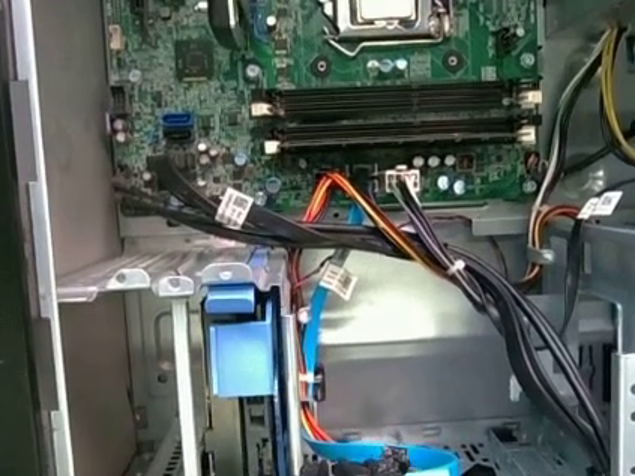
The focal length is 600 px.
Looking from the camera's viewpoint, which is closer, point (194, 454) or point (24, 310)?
point (24, 310)

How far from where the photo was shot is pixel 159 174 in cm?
29.2

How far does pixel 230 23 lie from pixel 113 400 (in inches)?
8.02

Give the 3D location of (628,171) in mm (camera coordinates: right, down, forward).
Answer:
(187, -40, 356)

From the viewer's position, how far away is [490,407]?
1.236 feet

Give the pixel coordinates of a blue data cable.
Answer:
(418, 470)

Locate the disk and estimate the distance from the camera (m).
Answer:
[239,347], 0.207 m

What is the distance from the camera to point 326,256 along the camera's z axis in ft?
1.037

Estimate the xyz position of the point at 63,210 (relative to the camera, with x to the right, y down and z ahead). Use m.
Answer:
(-0.113, -0.012, 0.262)

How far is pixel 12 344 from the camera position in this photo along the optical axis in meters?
0.186

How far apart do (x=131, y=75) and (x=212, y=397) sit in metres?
0.199

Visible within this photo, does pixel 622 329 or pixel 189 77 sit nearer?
pixel 622 329

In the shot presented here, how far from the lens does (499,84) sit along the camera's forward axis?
1.097 feet

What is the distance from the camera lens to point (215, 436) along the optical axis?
21.4 cm

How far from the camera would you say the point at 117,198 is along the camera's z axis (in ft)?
0.998

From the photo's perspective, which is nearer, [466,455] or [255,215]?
[255,215]

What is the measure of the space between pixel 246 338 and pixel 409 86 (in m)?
0.189

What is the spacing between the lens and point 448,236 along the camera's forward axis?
359 mm

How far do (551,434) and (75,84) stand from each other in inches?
12.93
